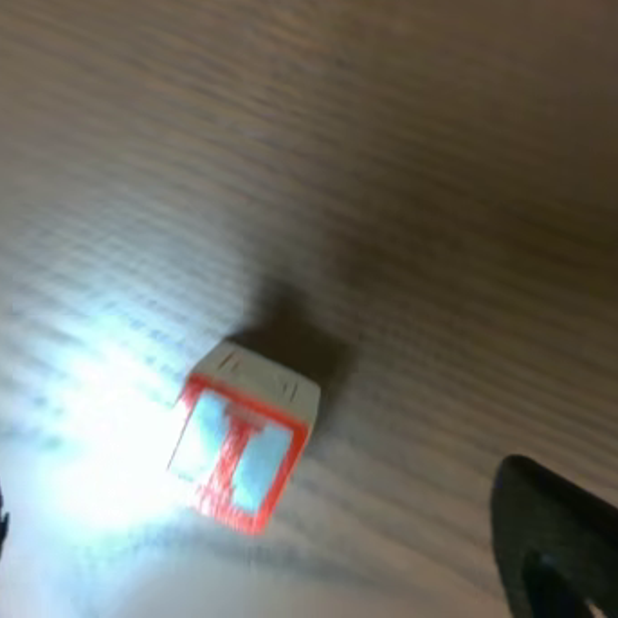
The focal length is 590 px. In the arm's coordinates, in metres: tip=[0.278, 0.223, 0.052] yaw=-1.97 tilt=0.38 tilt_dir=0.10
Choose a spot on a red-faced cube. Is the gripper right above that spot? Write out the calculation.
Red-faced cube: pixel (249, 400)
Where the gripper would land: (265, 440)
Error right in the picture: about -0.003 m
Error up in the picture: about 0.008 m
Picture right, in the arm's axes = (cos(yaw), sin(yaw)) = (cos(-1.97), sin(-1.97)) = (-0.389, -0.921)
Picture up, in the arm's axes = (-sin(yaw), cos(yaw)) = (0.921, -0.389)
Move = error right * picture right + error up * picture up = -0.003 * (-0.389, -0.921) + 0.008 * (0.921, -0.389) = (0.009, 0.000) m
Target = tip + move = (0.278, 0.223) + (0.009, 0.000) = (0.287, 0.223) m
Distance to move = sqrt(0.009^2 + 0.000^2) = 0.009 m
Lined up (within 0.02 m)? 0.009 < 0.02, so yes
